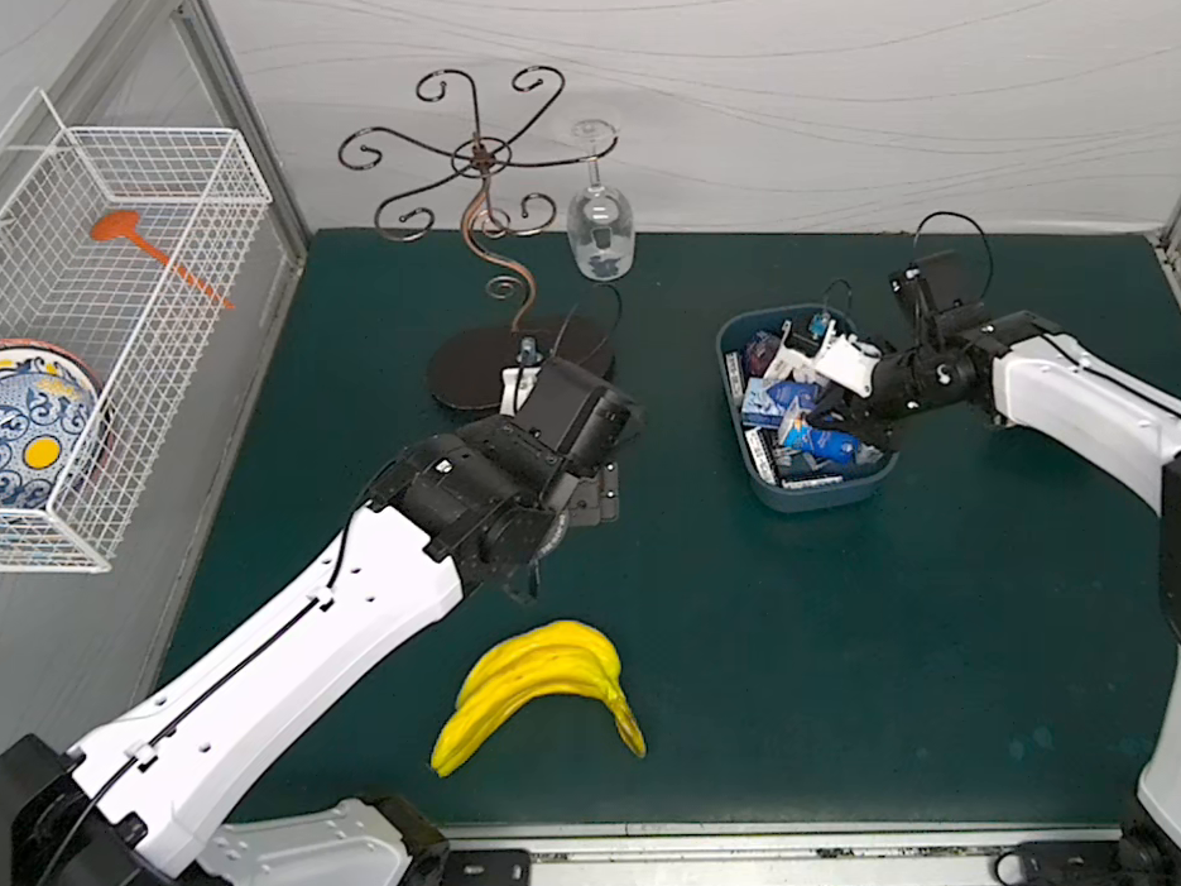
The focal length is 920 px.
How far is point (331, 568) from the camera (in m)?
0.483
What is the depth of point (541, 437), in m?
0.573
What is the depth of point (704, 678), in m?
0.859
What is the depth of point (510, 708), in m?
0.831
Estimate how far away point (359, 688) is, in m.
0.487
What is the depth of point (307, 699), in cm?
44.6
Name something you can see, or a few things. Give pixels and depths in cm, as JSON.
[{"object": "copper glass rack stand", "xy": [488, 159], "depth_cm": 86.7}, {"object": "yellow banana bunch", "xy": [561, 657], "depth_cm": 82.2}]
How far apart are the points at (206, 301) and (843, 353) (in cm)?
53.0
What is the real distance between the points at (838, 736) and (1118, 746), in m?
0.253
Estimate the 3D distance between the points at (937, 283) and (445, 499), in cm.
44.4
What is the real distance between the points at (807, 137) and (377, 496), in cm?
80.4
